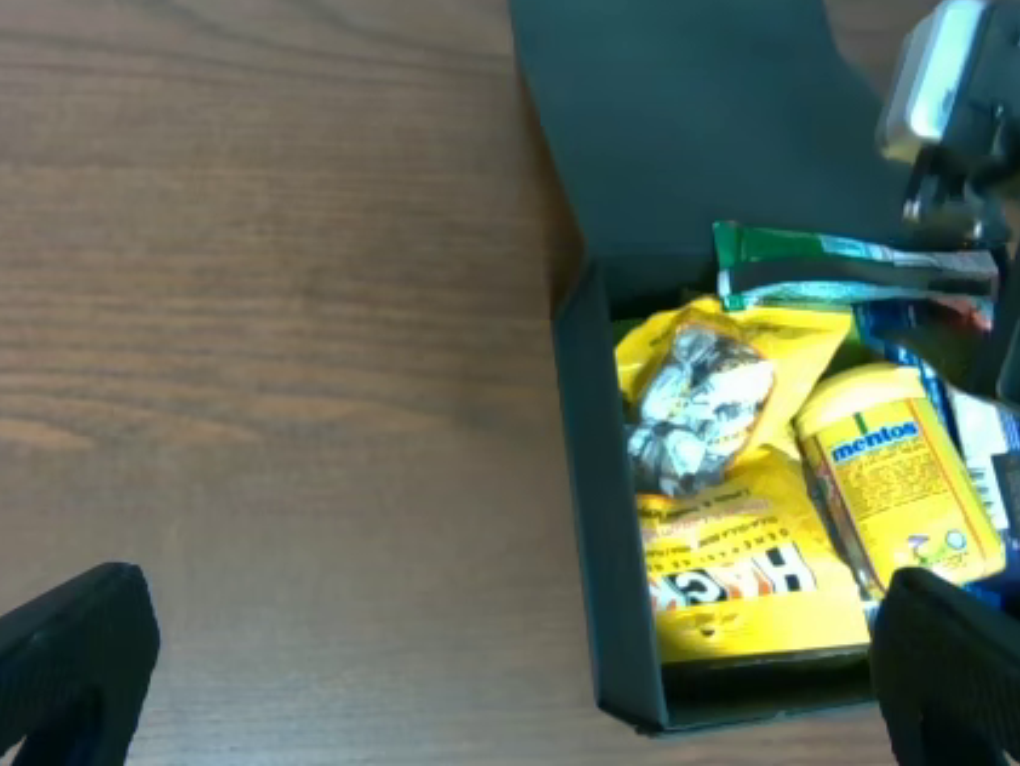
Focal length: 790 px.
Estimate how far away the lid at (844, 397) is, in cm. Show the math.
True size ~ 5.2 cm
Edge pixels: (800, 413), (916, 372)
Apparent size = sqrt((916 - 800)**2 + (413 - 372)**2) = 123 px
Depth = focal length * true size / apparent size = 790 * 5.2 / 123 = 33.4 cm
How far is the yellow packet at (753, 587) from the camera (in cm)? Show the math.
True size ~ 7.1 cm
Edge pixels: (732, 469), (765, 652)
Apparent size = sqrt((765 - 732)**2 + (652 - 469)**2) = 186 px
Depth = focal length * true size / apparent size = 790 * 7.1 / 186 = 30.2 cm
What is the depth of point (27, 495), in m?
0.34
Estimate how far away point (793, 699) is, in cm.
29.1
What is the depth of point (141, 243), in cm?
38.4
